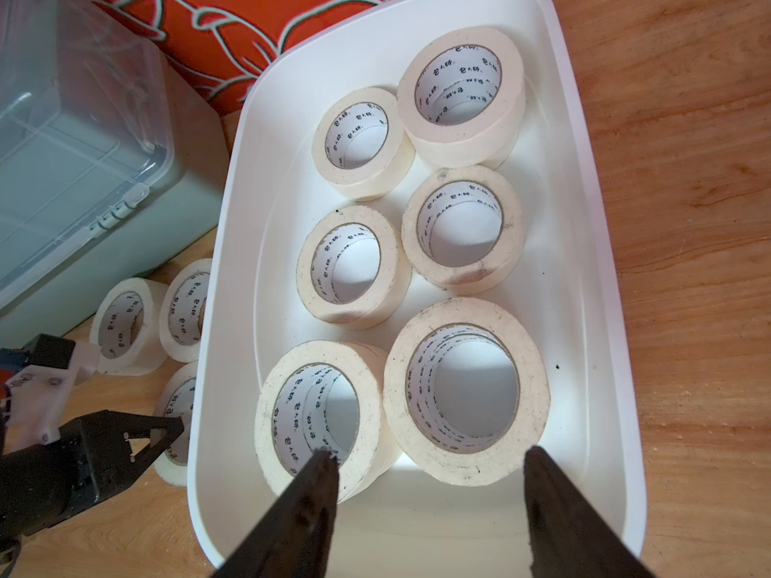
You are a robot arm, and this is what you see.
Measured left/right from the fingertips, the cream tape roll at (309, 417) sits 4.5 in to the left.
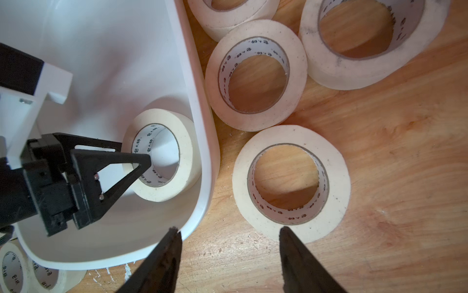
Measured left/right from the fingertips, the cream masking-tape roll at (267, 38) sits 1.6 in to the right.
